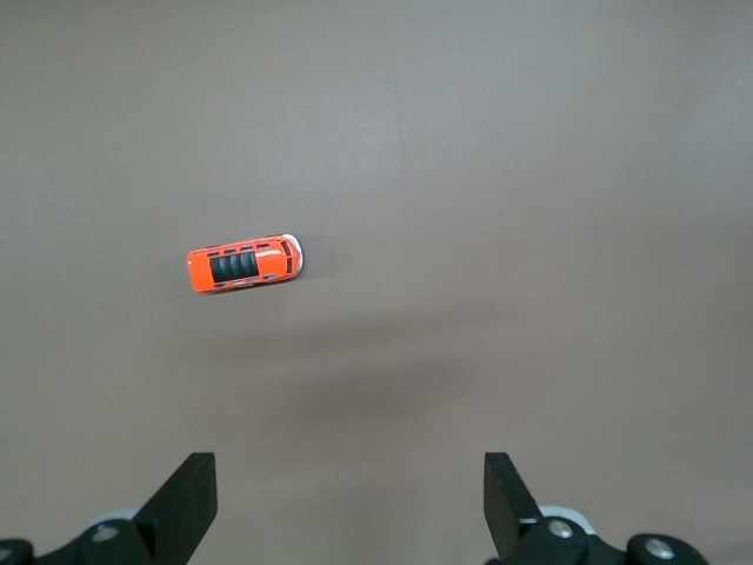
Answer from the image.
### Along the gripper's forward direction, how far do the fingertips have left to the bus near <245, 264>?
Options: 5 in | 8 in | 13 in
13 in

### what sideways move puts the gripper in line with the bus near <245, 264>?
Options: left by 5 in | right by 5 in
left by 5 in

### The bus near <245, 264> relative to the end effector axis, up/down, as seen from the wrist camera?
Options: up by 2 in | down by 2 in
up by 2 in

